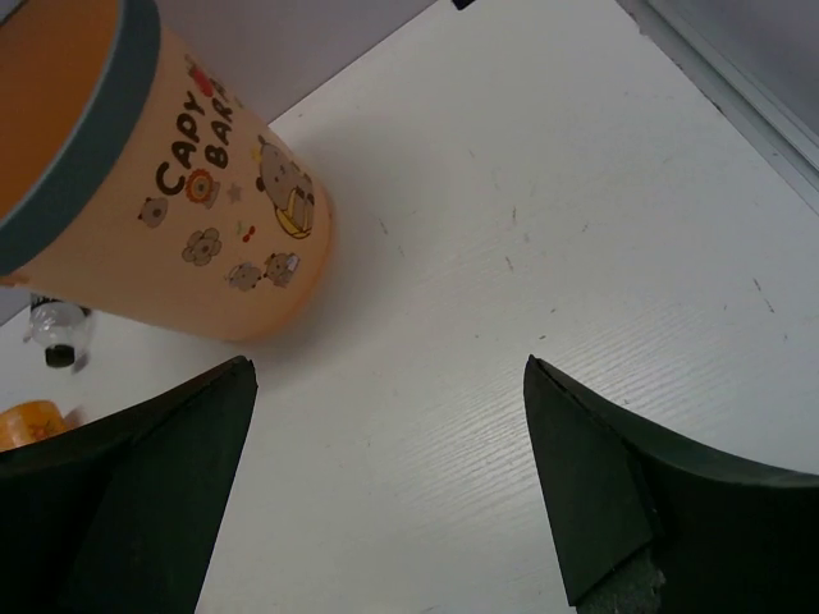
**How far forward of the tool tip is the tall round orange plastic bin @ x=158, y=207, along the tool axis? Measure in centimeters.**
18.2 cm

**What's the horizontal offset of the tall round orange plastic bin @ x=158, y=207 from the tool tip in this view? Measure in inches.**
left: 6.4 in

